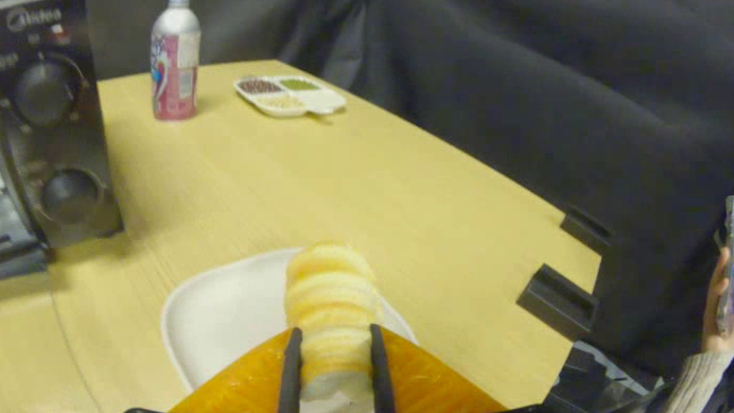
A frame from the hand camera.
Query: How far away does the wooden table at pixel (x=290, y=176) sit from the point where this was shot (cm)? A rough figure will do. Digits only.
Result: 34
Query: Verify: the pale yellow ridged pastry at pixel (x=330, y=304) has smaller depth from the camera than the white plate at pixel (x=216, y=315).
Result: yes
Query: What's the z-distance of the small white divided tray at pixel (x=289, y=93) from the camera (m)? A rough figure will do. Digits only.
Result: 0.49
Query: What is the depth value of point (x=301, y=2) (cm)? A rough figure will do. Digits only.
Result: 69
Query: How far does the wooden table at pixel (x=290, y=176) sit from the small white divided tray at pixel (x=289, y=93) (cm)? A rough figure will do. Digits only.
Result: 23
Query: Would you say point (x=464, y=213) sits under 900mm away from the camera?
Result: yes
